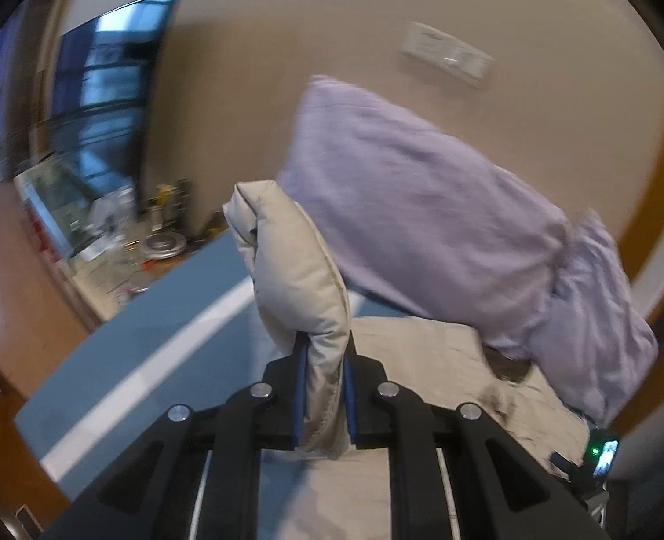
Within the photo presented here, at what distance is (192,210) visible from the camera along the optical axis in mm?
865

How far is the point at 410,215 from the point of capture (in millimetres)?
445

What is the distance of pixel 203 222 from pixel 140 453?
0.95 metres

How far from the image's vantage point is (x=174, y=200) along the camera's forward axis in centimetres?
77.0

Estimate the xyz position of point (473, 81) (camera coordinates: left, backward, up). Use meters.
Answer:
(-0.307, -0.414, 0.404)

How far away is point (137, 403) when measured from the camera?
0.668 feet

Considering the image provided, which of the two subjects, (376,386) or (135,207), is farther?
(135,207)

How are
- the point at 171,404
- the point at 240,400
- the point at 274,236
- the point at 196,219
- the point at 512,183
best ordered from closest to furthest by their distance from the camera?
the point at 240,400
the point at 274,236
the point at 171,404
the point at 512,183
the point at 196,219

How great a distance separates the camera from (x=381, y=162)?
444 millimetres

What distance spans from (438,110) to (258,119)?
1.508 ft

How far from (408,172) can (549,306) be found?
0.44 metres

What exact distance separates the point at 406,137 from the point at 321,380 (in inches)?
17.89

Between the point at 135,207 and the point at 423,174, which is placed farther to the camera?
the point at 135,207

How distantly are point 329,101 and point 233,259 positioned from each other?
0.37m

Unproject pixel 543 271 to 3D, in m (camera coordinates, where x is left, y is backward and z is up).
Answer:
(-0.464, -0.457, -0.001)

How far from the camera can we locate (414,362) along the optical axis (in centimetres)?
35.9

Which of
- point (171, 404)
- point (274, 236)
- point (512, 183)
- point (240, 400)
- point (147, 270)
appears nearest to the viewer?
point (240, 400)

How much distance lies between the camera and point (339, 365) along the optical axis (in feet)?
0.34

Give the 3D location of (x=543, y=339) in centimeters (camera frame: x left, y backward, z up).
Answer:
(-48.4, -46.1, -15.7)

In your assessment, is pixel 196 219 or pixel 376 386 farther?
pixel 196 219

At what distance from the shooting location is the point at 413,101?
1.597ft

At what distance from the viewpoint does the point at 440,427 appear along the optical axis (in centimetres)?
6.3

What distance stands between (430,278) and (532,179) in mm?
339
